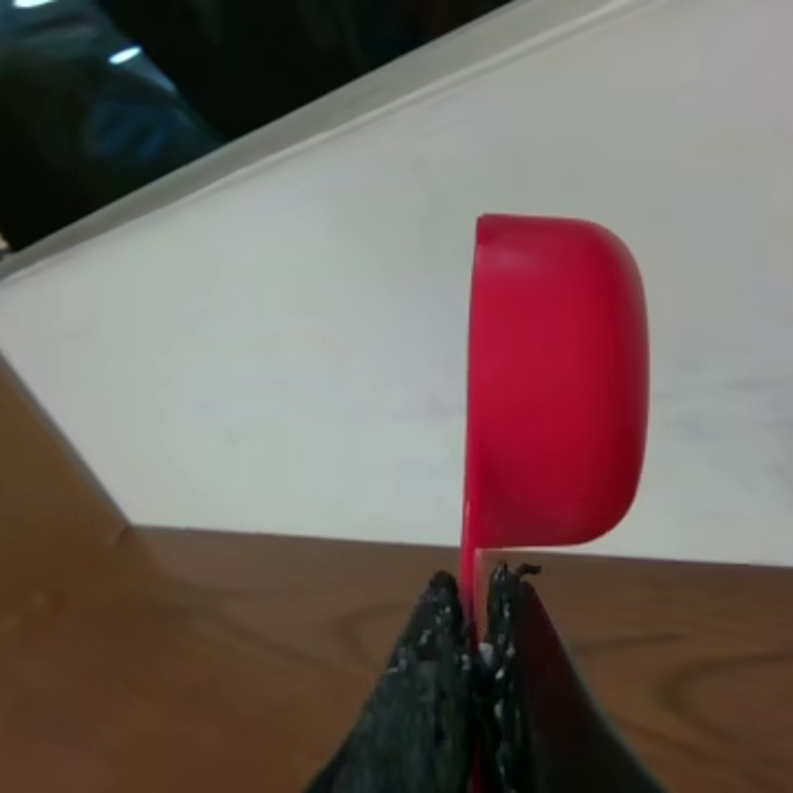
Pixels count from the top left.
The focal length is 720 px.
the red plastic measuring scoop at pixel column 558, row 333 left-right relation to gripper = right
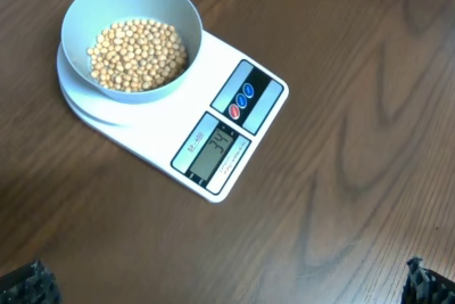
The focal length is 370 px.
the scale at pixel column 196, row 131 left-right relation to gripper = left
